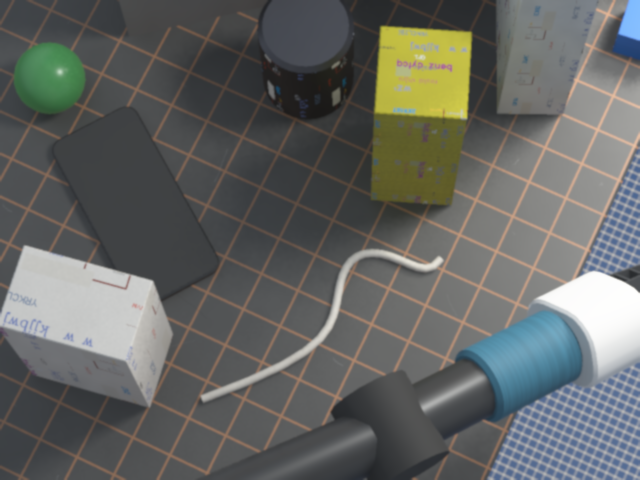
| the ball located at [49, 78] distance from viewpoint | 4.9ft |
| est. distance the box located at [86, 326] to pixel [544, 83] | 1.3ft |
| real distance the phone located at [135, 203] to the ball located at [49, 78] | 0.4ft |
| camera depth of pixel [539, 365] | 4.1ft |
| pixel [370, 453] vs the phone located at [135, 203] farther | the phone located at [135, 203] |
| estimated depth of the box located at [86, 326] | 4.3ft |
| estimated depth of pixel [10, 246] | 5.0ft |
